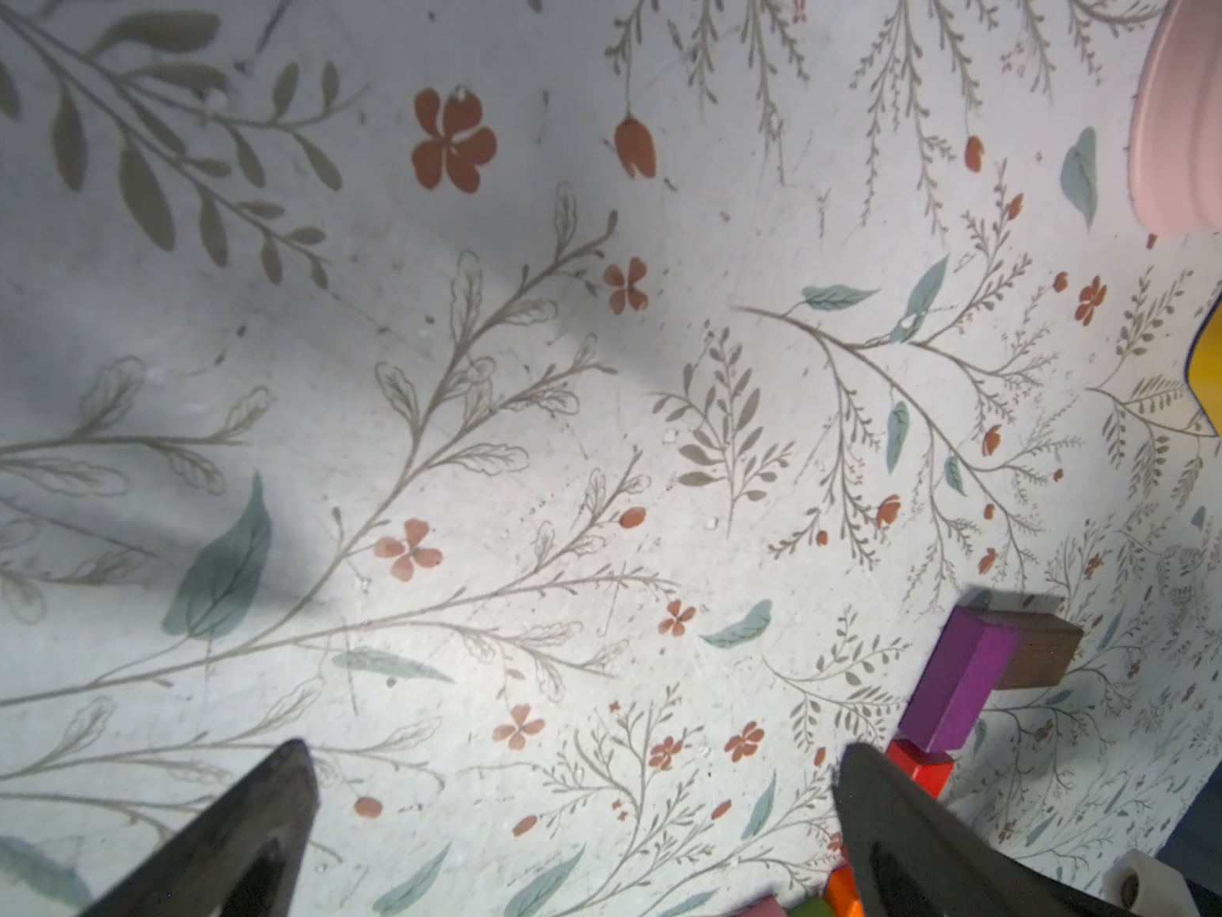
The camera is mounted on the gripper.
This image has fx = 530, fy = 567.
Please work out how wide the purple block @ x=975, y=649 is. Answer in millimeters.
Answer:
30
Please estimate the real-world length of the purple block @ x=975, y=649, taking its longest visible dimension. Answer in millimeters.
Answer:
58
